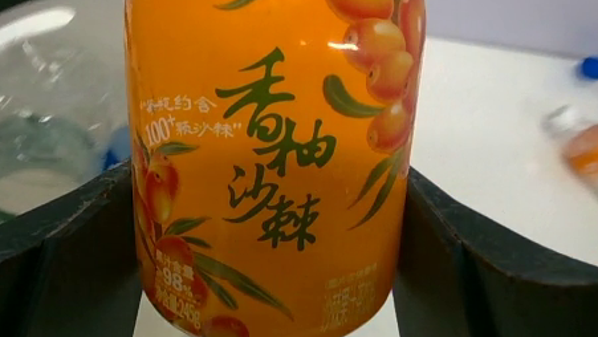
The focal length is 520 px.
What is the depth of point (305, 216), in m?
0.10
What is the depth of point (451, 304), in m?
0.08
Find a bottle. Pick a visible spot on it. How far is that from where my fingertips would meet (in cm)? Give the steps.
Where the fingertips would meet: pixel (270, 168), depth: about 14.9 cm
Bottle: pixel (275, 19), depth: about 8.4 cm
Ahead = object depth - fingertip depth = 8.4 - 14.9 = -6.5 cm
Right of the fingertips: about 0.3 cm
Down from the fingertips: about -3.1 cm
Straight-line distance = sqrt(ahead^2 + right^2 + down^2) = sqrt((-6.5)^2 + 0.3^2 + (-3.1)^2) = 7.2 cm
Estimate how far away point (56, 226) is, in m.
0.09
